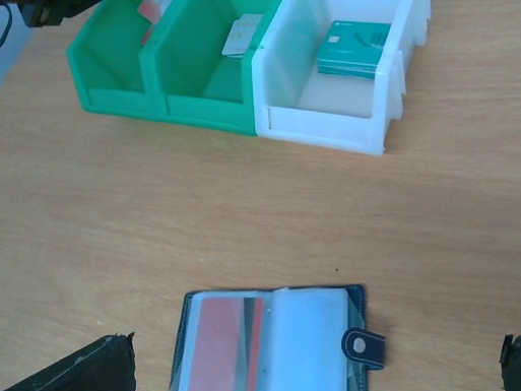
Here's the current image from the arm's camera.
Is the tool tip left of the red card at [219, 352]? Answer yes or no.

no

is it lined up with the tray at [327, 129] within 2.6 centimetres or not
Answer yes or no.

yes

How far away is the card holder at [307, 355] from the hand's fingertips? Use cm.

20.7 centimetres

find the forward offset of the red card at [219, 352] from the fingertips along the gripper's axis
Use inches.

6.4 inches

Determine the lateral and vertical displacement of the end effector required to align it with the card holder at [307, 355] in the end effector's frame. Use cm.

left by 0.7 centimetres / down by 14.6 centimetres

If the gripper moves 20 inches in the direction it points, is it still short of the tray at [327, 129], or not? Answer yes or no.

no

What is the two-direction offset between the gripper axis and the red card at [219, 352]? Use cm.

left by 7.6 centimetres / down by 15.9 centimetres

